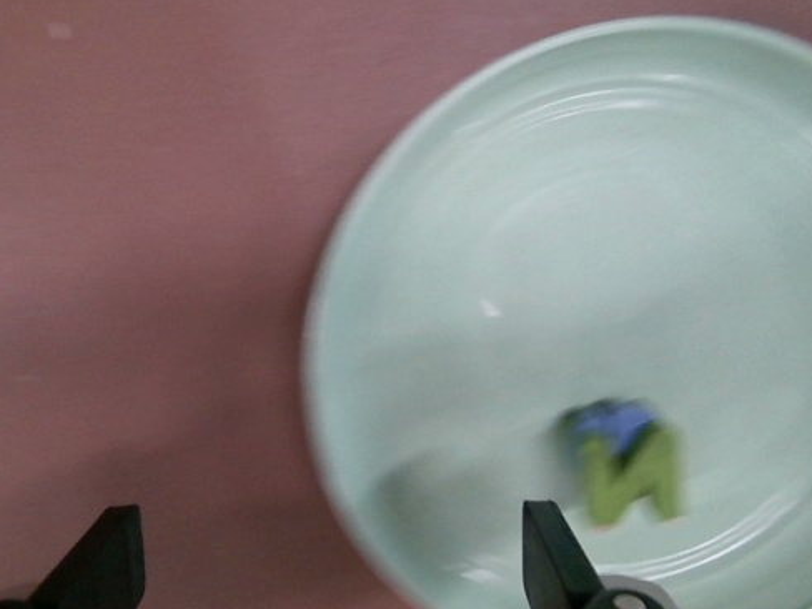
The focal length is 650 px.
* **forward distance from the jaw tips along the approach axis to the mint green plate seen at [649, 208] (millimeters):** 45
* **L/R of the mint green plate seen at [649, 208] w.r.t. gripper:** right
